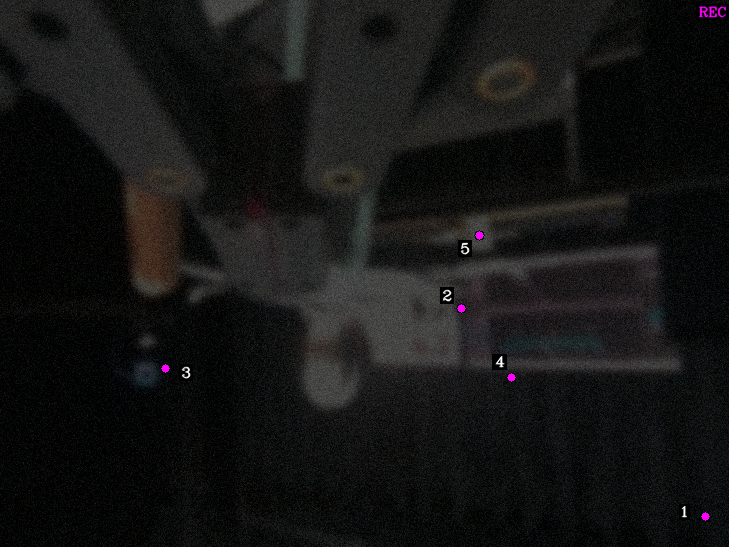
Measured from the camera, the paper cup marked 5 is 1.4 metres away.
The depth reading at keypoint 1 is 1.7 metres.
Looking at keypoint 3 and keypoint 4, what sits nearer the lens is keypoint 3.
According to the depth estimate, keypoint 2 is 1.7 metres from the camera.
